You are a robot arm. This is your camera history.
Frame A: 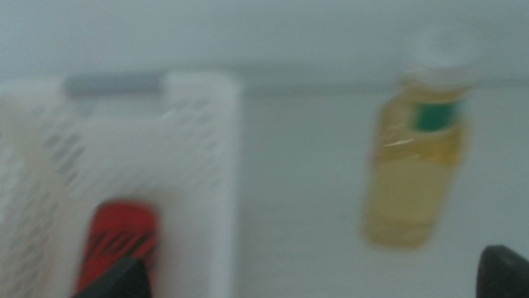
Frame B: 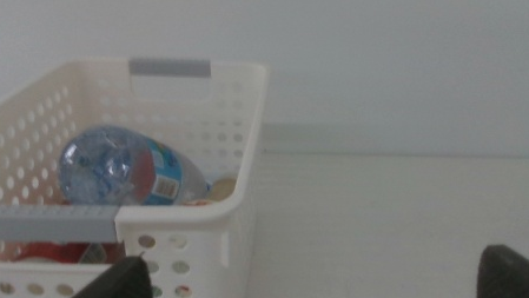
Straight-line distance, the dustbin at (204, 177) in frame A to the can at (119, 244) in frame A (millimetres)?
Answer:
88mm.
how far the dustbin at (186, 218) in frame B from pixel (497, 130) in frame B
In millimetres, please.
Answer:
507mm.
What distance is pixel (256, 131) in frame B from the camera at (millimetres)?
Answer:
356mm.
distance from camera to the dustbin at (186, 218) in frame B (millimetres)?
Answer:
253mm.
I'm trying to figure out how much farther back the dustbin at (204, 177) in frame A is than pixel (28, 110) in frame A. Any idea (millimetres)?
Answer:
69mm.
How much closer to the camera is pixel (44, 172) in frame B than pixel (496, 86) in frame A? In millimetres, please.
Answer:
106mm.
